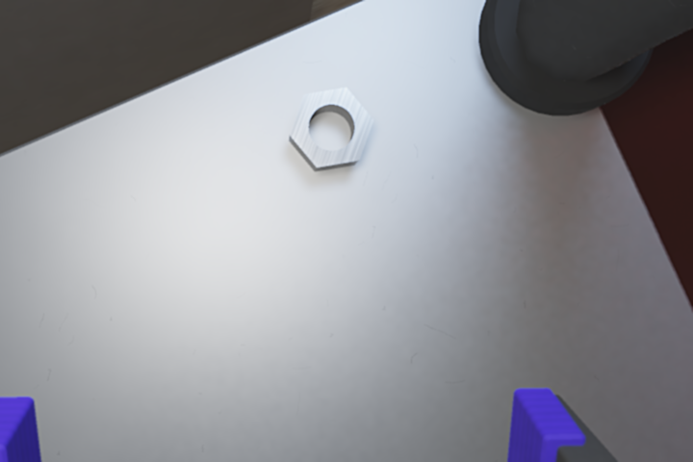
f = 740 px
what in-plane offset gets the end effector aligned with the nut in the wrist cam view 3.8 cm right, then 1.7 cm up
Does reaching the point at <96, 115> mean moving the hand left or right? left
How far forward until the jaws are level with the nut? ~28.1 cm
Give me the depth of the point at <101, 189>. ~39.8 cm
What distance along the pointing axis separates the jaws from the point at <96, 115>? ~29.7 cm
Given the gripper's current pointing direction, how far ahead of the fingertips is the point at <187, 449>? ~23.7 cm
